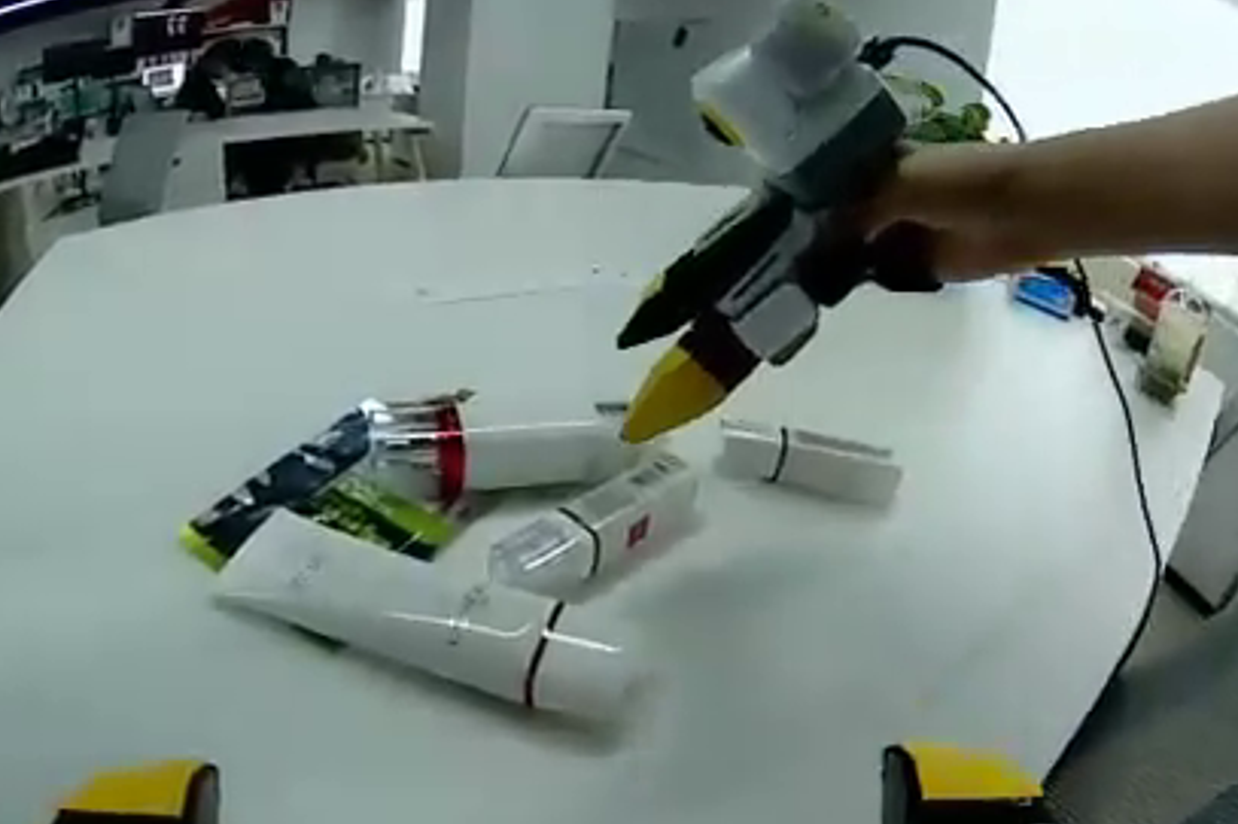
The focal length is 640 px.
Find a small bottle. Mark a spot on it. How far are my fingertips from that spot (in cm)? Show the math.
Where the fingertips would meet: at (533, 712), depth ≈ 12.4 cm
Small bottle: at (631, 515), depth ≈ 30.6 cm
Forward = object depth - fingertip depth = 30.6 - 12.4 = 18.2 cm
Right of the fingertips ≈ 4.4 cm
Down from the fingertips ≈ -2.6 cm
Straight-line distance = sqrt(forward^2 + right^2 + down^2) = sqrt(18.2^2 + 4.4^2 + (-2.6)^2) = 18.9 cm
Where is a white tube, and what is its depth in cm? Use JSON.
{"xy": [509, 643], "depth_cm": 23.4}
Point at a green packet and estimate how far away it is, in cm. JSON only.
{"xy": [320, 481], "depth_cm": 33.8}
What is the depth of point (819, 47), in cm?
18.3
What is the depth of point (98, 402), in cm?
39.6
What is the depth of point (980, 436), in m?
0.468
